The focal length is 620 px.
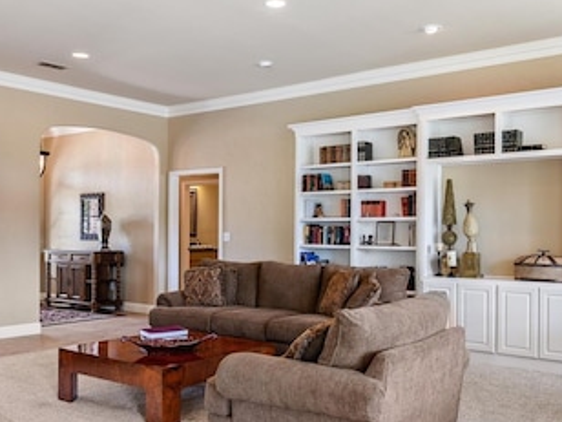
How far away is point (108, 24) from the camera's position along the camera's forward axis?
5339mm

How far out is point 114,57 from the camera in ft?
20.8

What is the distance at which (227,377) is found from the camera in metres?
3.09

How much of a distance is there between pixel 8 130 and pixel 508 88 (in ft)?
17.8

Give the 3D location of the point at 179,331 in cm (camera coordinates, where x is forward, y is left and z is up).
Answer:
(456, 74, -89)

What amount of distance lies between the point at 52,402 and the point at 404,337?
2.75 meters

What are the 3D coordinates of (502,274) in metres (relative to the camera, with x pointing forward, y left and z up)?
(6.00, -2.17, -0.63)

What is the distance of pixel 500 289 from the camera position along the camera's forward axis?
557 centimetres

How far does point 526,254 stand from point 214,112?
14.7 feet

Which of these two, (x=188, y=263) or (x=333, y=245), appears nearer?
(x=333, y=245)

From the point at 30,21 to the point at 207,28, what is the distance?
1.45 metres

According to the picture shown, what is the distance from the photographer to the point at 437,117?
19.9 ft

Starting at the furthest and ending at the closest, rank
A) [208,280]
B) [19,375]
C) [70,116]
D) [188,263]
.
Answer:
[188,263], [70,116], [208,280], [19,375]

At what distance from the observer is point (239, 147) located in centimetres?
814

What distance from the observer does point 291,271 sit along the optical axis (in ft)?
20.4

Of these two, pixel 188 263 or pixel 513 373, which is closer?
pixel 513 373

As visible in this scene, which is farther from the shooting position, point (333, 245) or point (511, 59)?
point (333, 245)

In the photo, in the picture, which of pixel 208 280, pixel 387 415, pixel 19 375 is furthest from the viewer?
pixel 208 280

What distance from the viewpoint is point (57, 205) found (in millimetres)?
11038

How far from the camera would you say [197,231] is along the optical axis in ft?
37.1

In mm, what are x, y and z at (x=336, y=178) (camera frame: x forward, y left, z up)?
(7271, -654, 377)

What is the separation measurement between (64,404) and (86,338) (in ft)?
8.78

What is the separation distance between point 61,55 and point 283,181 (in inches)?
113
